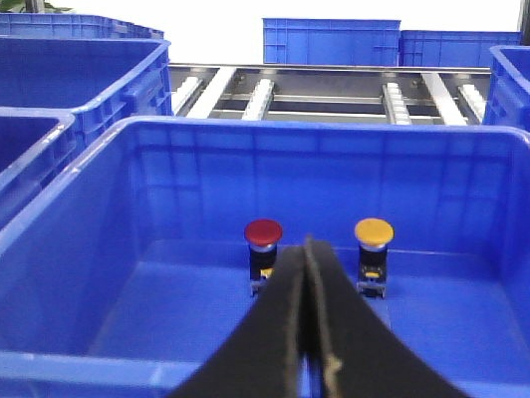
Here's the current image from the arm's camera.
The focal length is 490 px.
If this photo were flipped vertically, top to bottom, would the red button at (262,232) be on the right or left side of the yellow button at (373,232)? Format: JSON
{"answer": "left"}
Would a hand coming straight in from the left edge of the frame pass the red button at (262,232)'s horizontal position before reaching the yellow button at (373,232)'s? Format: JSON
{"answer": "yes"}
